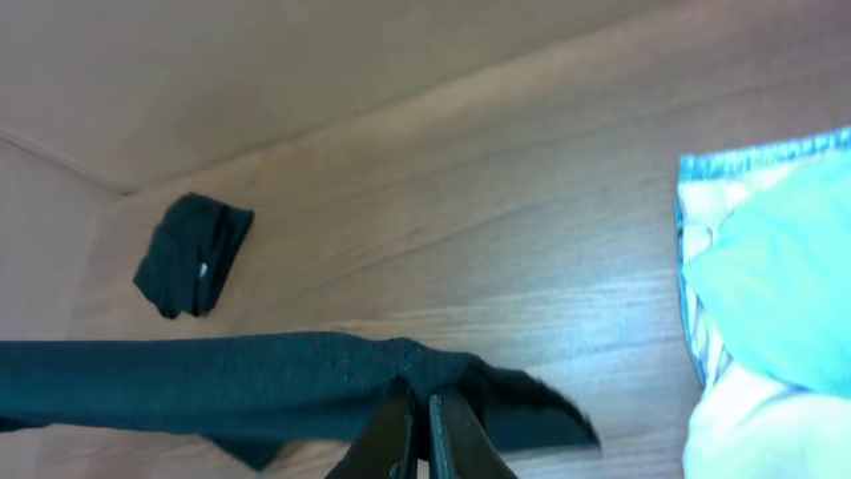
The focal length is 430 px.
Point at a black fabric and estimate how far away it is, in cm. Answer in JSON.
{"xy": [200, 233], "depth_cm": 78.2}
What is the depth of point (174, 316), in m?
0.803
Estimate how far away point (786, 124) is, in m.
0.485
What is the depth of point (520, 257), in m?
0.565
